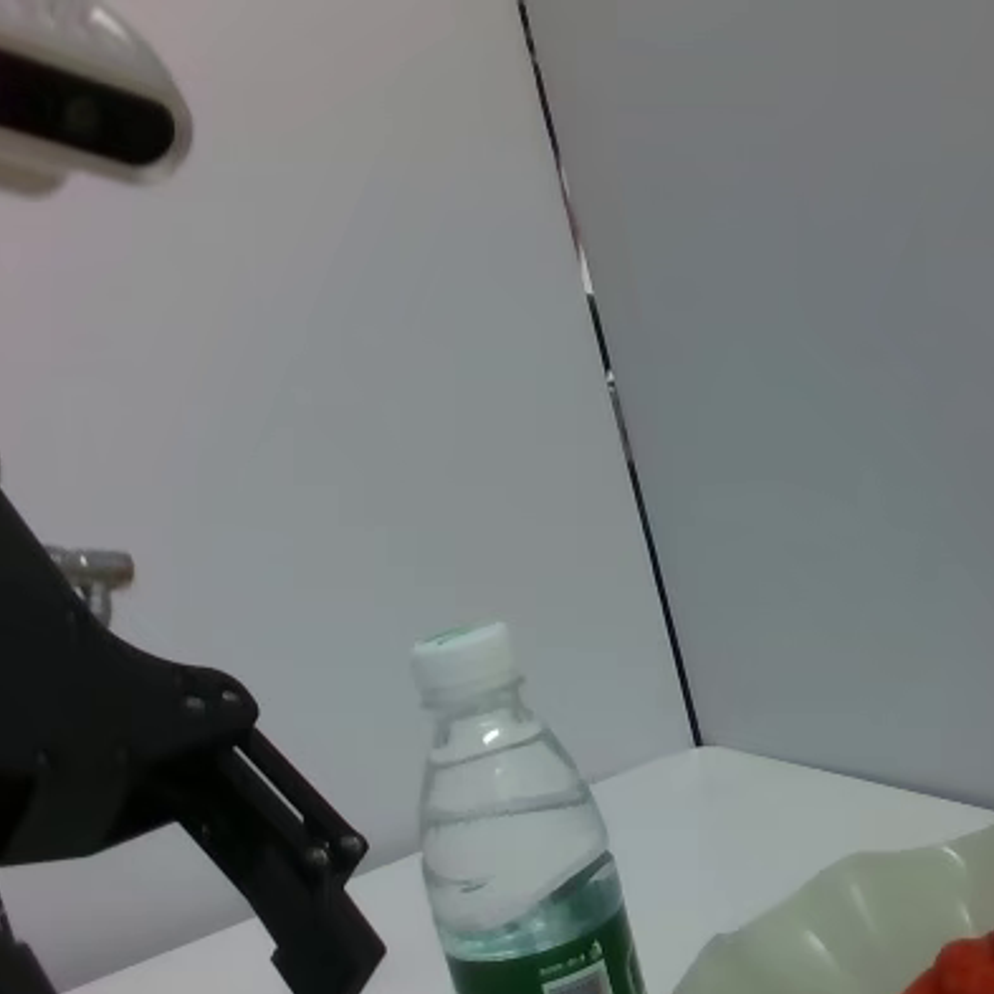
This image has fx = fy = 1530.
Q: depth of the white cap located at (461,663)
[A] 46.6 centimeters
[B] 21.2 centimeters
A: [A]
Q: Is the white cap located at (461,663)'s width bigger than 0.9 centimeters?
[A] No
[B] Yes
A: [B]
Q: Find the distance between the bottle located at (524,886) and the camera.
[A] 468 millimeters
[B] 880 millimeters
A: [A]
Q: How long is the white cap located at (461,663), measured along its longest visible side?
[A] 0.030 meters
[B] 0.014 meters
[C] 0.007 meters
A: [A]
